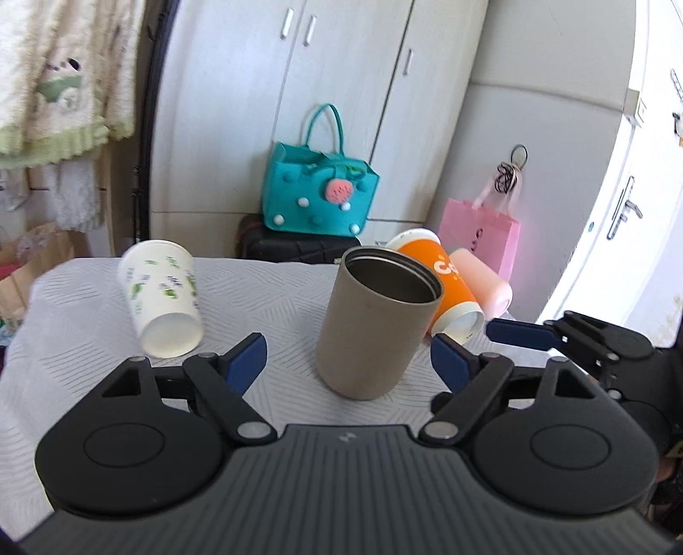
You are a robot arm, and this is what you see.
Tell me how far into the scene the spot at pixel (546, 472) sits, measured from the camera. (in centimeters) 3.8 cm from the camera.
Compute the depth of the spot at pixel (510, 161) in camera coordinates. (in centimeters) The spot at pixel (510, 161) sits about 93.8 cm away.
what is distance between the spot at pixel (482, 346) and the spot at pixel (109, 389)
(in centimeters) Roughly 36.6 cm.
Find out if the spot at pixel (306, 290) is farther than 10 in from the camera yes
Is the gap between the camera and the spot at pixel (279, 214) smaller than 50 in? yes
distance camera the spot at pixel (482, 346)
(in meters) Its depth is about 0.345 m.
